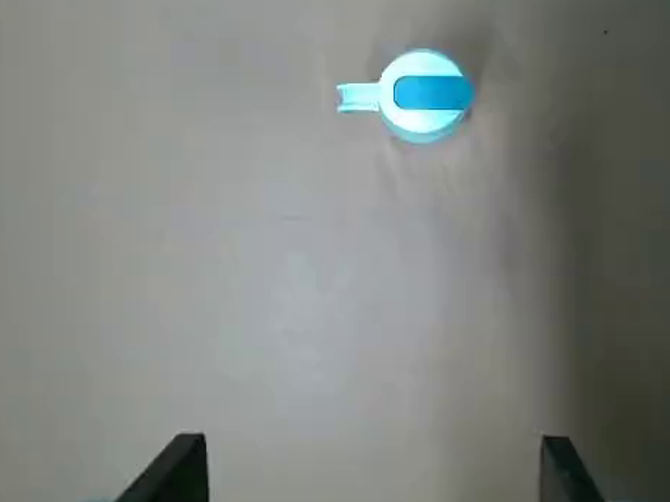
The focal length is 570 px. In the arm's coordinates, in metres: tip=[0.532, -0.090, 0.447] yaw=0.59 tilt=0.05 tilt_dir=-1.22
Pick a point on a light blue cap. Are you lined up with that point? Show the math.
Light blue cap: pixel (423, 95)
Spot straight below the gripper: (412, 233)
Offset right in the image ≈ 0.012 m
Offset up in the image ≈ 0.119 m
Image right, in the arm's axes = (cos(yaw), sin(yaw)) = (cos(0.59), sin(0.59)) = (0.831, 0.556)
Image up, in the arm's axes = (-sin(yaw), cos(yaw)) = (-0.556, 0.831)
Move = offset right × image right + offset up × image up = 0.012 × (0.831, 0.556) + 0.119 × (-0.556, 0.831) = (-0.056, 0.106) m
Goal = tip + move = (0.532, -0.090) + (-0.056, 0.106) = (0.476, 0.016) m
Length of the move = √((-0.056)² + 0.106²) = 0.120 m
Lined up (within 0.02 m)? 0.120 ≥ 0.02, so no
